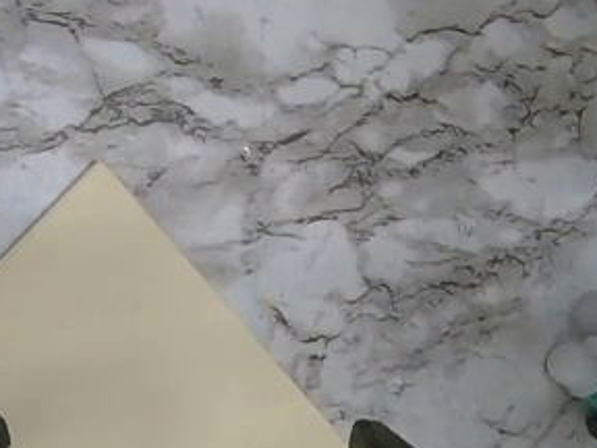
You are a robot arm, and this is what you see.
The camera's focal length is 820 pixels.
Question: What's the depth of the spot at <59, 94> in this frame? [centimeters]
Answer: 22.8 cm

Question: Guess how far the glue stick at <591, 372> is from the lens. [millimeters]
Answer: 345 mm

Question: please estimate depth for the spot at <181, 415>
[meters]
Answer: 0.249 m

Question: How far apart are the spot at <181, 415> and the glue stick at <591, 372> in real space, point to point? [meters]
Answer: 0.185 m

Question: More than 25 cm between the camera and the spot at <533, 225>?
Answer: Yes

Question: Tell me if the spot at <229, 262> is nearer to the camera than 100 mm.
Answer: No

